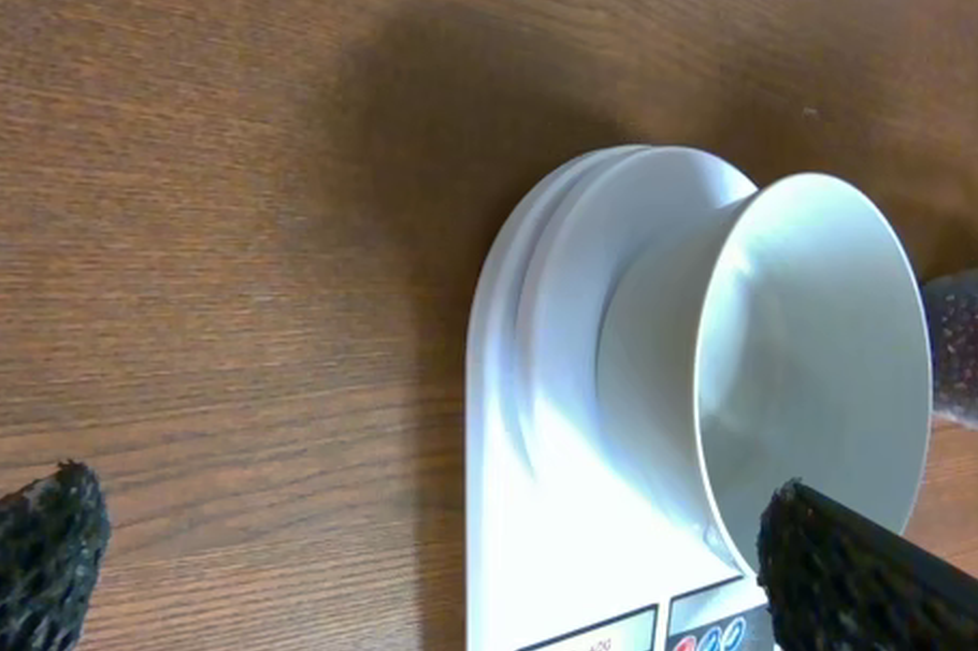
lateral offset of the scale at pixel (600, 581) from the gripper fingers in cm? No need to be exact.
5 centimeters to the right to line up with the scale.

What advance is still needed to bring the fingertips level with the scale in cm? No need to be exact.
Close to 9 centimeters.

Gripper vs the scale in the camera picture: move up or move down to point straight at it?
Looks like down.

